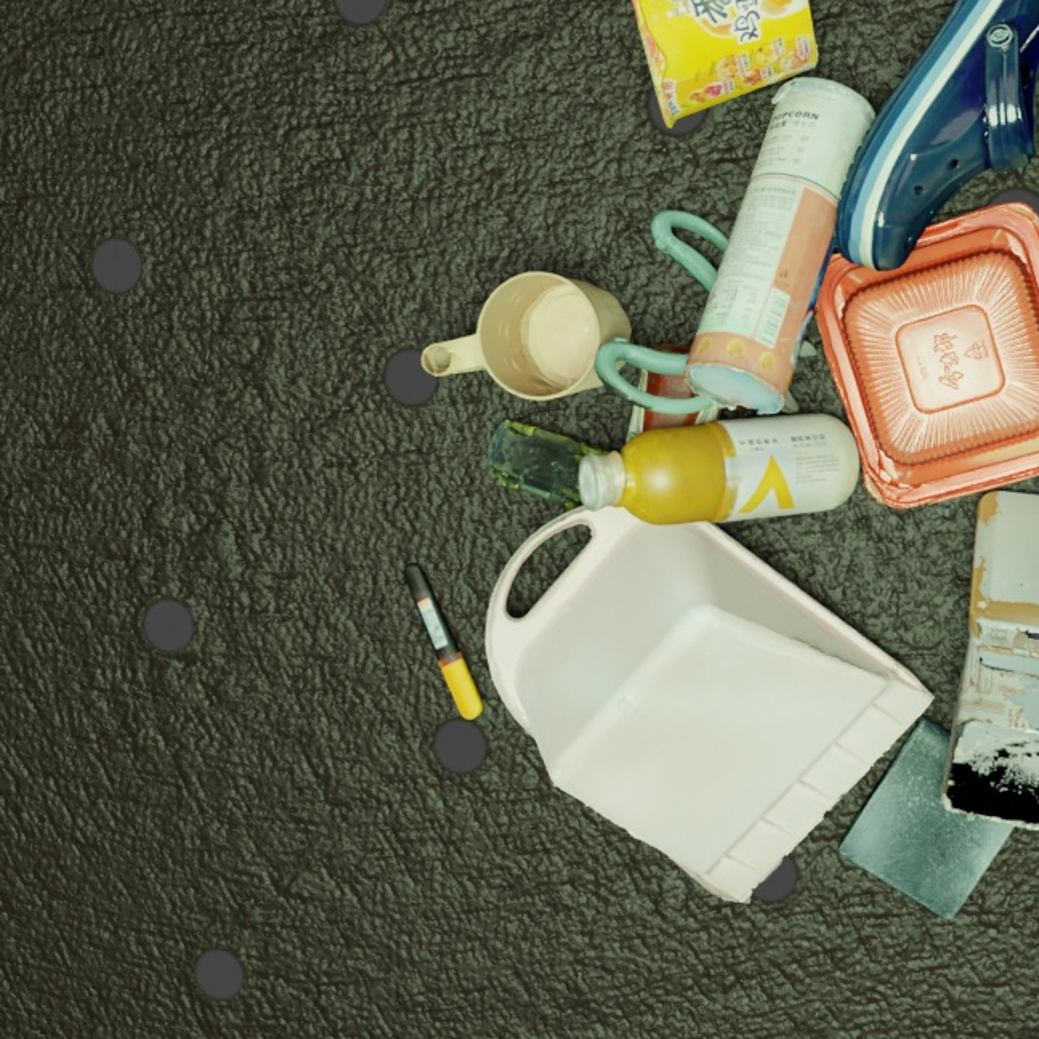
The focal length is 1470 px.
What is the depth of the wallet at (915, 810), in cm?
104.2
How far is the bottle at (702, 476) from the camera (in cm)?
97.8
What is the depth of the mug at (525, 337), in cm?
101.8
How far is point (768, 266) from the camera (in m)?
0.92
